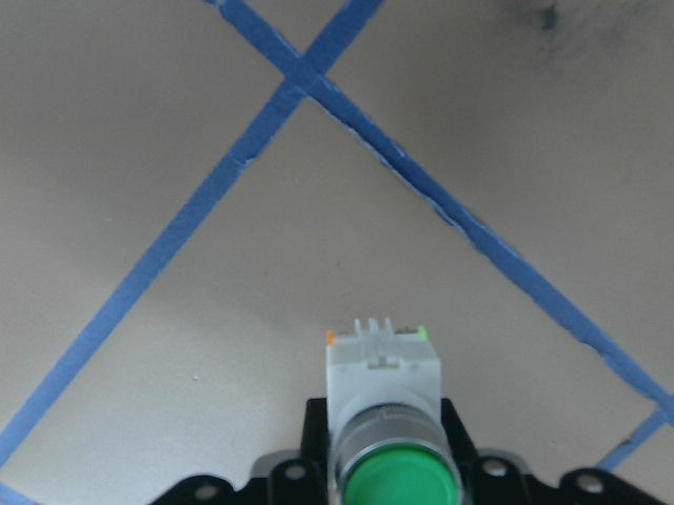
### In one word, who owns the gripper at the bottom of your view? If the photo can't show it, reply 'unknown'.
Unknown

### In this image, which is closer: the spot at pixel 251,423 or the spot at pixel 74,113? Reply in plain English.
From the camera's viewpoint, the closer of the spot at pixel 251,423 and the spot at pixel 74,113 is the spot at pixel 74,113.

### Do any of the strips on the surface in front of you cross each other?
Yes, near the top.

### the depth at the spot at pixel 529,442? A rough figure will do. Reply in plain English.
The spot at pixel 529,442 is at a depth of 240mm.

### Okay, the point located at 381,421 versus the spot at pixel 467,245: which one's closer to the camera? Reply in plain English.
Of the spot at pixel 467,245 and the point located at 381,421, the one nearer the lens is the point located at 381,421.

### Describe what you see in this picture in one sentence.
A grey surface is marked with crossing strips of blue tape, and a white and black gripper part with a green round end sticks up from the bottom edge.

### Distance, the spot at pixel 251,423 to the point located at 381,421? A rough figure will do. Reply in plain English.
The segment joining the spot at pixel 251,423 and the point located at 381,421 has a length of 124mm.

